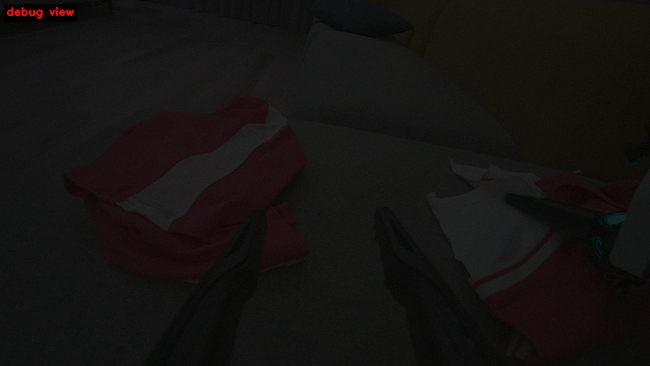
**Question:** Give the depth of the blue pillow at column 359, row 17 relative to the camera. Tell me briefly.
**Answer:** 152.1 cm, roughly.

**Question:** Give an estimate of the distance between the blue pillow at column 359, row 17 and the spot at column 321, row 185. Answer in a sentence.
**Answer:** It comes to 152.7 cm.

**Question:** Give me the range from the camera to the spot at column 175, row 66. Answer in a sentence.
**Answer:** It's about 159.9 cm away.

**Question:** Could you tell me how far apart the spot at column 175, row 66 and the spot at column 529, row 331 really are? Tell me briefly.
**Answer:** ~190.3 cm

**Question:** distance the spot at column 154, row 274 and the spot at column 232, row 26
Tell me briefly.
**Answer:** Somewhere around 324.2 cm.

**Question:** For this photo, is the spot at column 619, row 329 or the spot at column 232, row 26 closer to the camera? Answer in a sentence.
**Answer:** The spot at column 619, row 329 sits closer.

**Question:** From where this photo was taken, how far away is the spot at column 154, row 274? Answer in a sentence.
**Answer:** It's 17.8 cm away.

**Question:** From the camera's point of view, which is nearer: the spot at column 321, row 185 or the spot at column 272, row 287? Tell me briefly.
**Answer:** Looks like the spot at column 272, row 287.

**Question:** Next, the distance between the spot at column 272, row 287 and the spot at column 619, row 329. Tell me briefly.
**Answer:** About 25.9 cm, straight-line.

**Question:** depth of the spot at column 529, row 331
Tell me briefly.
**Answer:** Looks like 17.8 cm.

